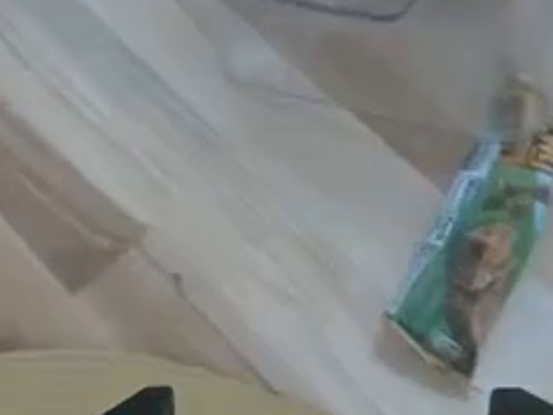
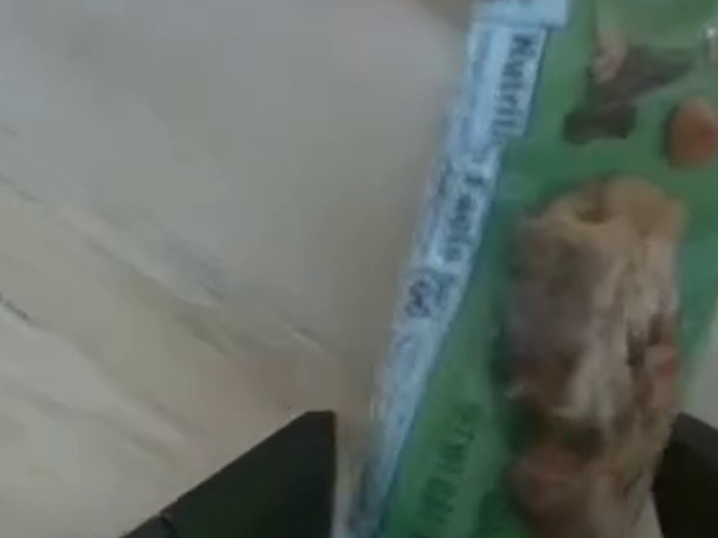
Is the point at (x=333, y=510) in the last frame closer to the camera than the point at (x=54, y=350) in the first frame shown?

yes

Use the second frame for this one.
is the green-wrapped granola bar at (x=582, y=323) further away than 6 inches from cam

no

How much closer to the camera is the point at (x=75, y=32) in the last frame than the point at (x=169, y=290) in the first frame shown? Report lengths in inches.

6.9 inches

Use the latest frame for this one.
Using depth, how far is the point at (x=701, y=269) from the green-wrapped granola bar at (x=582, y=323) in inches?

~0.5 inches

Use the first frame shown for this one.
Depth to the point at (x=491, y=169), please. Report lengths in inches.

~11.3 inches

